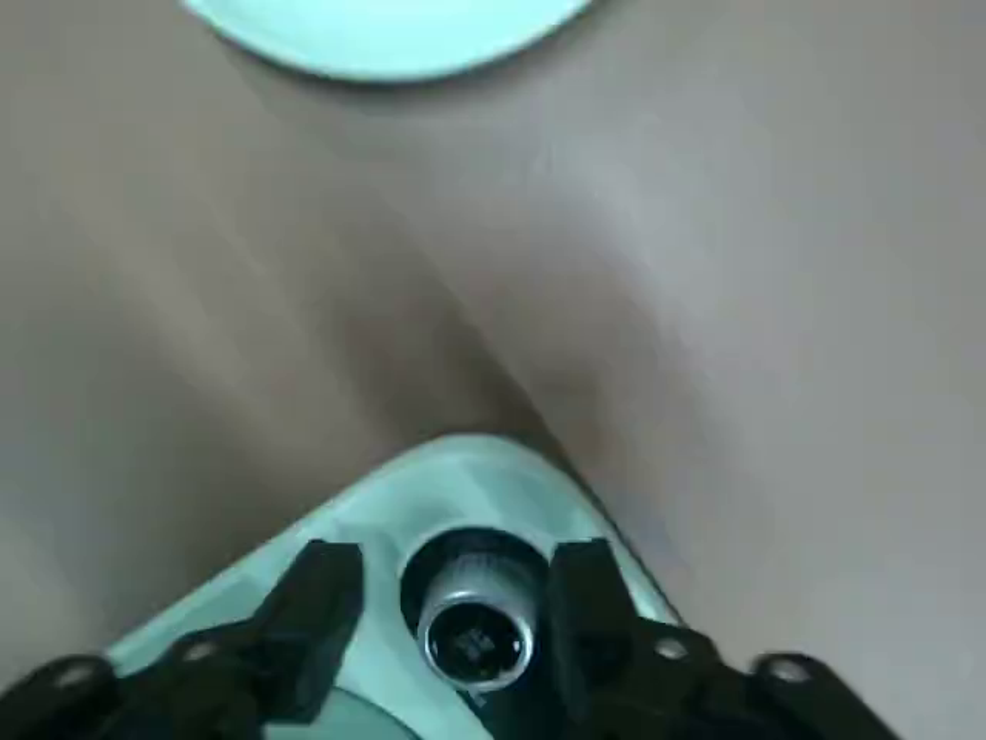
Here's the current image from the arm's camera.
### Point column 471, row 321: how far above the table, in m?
0.000 m

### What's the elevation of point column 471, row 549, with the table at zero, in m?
0.053 m

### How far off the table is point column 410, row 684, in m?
0.052 m

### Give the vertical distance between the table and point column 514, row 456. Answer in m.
0.045 m

